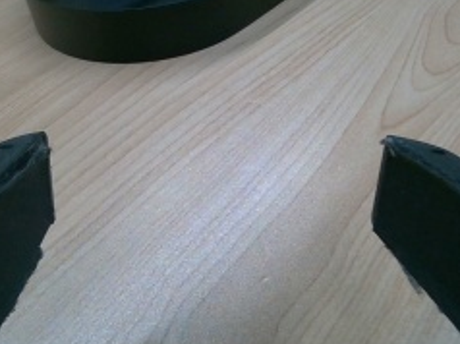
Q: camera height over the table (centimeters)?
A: 13 centimetres.
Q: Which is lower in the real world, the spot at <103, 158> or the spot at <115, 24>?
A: The spot at <103, 158>.
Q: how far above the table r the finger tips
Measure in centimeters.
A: 4 centimetres.
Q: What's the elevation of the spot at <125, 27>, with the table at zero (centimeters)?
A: 2 centimetres.
